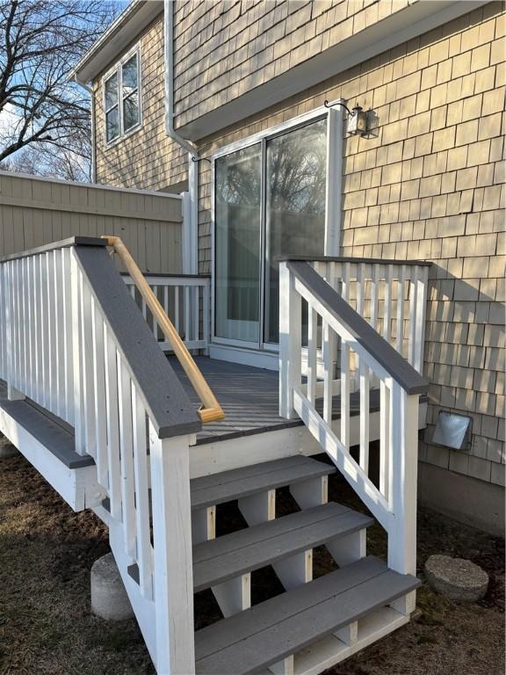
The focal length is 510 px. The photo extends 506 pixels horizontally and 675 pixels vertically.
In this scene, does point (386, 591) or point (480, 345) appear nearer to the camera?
point (386, 591)

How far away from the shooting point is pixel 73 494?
7.17ft

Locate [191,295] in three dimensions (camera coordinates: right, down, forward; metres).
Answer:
(-0.66, -0.44, 5.48)

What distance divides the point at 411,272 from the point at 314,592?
6.56ft

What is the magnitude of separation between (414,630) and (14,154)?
1961 centimetres

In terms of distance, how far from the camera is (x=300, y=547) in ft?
7.33

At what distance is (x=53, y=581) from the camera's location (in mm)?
2639

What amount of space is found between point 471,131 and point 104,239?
2277mm

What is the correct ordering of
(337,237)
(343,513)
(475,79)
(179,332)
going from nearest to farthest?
(343,513) < (475,79) < (337,237) < (179,332)

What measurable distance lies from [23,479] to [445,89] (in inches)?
161

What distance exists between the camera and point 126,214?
18.7ft

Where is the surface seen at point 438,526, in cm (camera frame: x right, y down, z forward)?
(117, 119, 324)

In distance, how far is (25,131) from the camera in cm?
1586

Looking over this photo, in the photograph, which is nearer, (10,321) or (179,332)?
(10,321)

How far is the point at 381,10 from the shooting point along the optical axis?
10.4ft

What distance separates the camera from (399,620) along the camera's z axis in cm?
225

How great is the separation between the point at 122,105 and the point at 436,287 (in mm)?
6594

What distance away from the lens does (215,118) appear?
4.97 metres

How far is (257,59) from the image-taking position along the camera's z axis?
420cm

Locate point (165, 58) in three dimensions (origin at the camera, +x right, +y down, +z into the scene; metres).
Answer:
(-0.93, -2.96, 5.45)

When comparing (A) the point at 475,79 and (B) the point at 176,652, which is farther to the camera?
(A) the point at 475,79

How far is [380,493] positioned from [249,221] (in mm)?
3162

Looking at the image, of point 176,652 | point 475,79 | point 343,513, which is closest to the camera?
point 176,652
